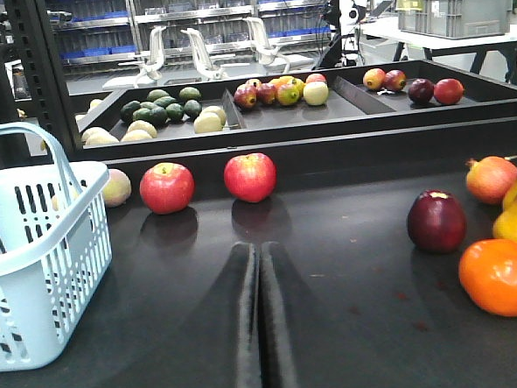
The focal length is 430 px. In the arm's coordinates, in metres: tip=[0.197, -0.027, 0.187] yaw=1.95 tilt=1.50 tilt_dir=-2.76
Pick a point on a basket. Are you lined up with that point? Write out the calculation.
Basket: pixel (45, 248)
Going straight down, the gripper lands: below the picture
Offset right in the picture ≈ -0.213 m
Offset up in the picture ≈ 0.262 m
Picture right, in the arm's axes = (cos(yaw), sin(yaw)) = (cos(1.95), sin(1.95)) = (-0.370, 0.929)
Picture up, in the arm's axes = (-sin(yaw), cos(yaw)) = (-0.929, -0.370)
Move = offset right · picture right + offset up · picture up = -0.213 · (-0.370, 0.929) + 0.262 · (-0.929, -0.370) = (-0.165, -0.295) m
New position = tip + move = (0.197, -0.027) + (-0.165, -0.295) = (0.032, -0.322) m
Length of the move = √((-0.165)² + (-0.295)²) = 0.338 m
Lined up (within 0.02 m)? 0.338 ≥ 0.02, so no
